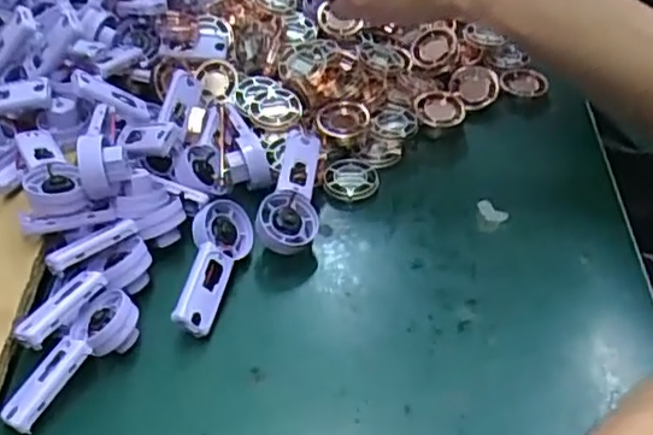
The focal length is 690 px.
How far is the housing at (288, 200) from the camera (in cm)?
46.6
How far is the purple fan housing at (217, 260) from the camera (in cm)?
43.3
